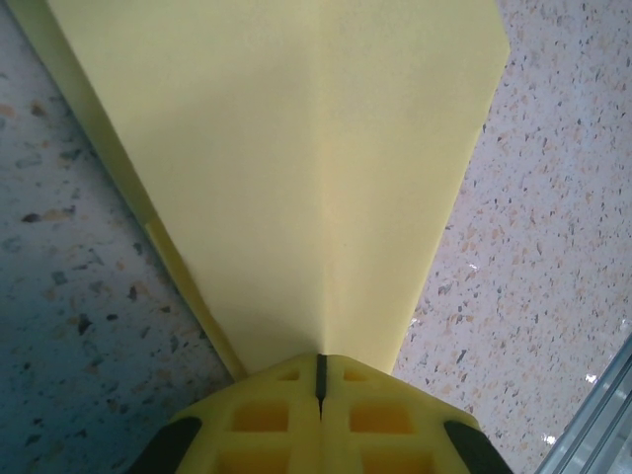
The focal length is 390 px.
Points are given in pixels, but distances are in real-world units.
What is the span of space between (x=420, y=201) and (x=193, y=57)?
0.069 m

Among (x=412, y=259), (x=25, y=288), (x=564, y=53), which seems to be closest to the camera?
(x=25, y=288)

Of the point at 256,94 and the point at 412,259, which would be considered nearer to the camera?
the point at 256,94

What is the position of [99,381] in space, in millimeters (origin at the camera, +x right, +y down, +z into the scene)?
(-39, 26, 68)

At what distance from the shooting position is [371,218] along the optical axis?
99mm

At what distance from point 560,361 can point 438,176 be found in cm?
12.7

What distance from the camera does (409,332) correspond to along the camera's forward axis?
11.4cm

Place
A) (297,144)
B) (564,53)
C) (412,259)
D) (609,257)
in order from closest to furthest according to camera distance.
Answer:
(297,144) → (412,259) → (564,53) → (609,257)

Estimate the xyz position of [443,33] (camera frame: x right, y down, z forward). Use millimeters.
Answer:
(34, -55, 102)

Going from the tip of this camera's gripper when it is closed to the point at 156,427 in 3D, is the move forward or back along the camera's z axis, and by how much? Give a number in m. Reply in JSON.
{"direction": "back", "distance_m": 0.017}

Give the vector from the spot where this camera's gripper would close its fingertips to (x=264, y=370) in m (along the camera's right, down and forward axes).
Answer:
(-0.012, -0.006, -0.012)

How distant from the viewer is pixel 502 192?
0.422 feet

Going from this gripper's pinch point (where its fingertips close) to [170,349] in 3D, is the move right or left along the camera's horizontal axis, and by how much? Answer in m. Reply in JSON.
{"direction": "left", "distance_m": 0.030}

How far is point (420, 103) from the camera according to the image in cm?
10.2

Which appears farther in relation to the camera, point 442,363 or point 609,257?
point 609,257

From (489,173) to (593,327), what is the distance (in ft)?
0.421

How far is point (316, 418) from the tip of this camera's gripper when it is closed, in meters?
0.031

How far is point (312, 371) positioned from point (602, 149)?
16.7cm

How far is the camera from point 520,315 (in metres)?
0.149

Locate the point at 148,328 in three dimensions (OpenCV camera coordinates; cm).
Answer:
(-3.1, 1.7, 7.2)

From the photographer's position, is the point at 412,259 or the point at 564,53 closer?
the point at 412,259

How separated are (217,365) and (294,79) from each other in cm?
6.2

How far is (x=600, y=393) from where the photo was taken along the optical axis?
0.214 m

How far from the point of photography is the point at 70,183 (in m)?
0.061

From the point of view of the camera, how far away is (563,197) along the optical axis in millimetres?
153

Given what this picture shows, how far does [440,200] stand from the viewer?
113mm

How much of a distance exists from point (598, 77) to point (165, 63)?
0.169 m
